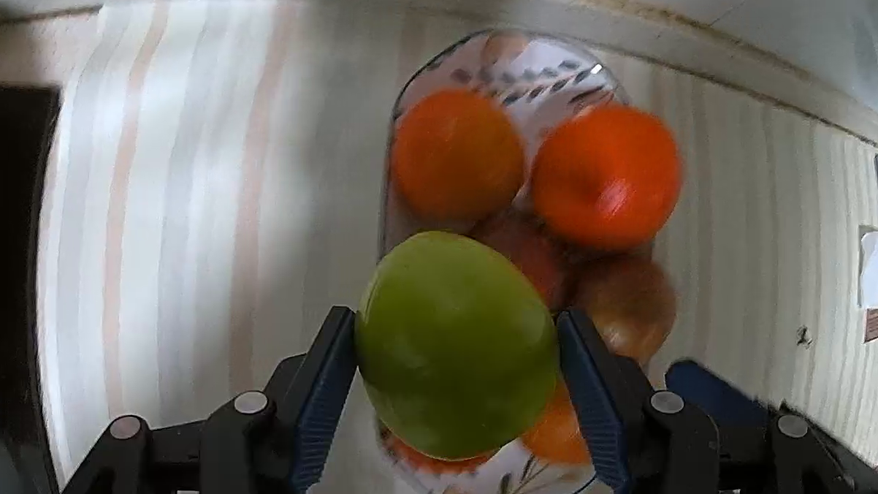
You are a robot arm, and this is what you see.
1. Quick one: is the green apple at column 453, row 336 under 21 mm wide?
nope
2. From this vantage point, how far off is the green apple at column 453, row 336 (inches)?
3.8 in
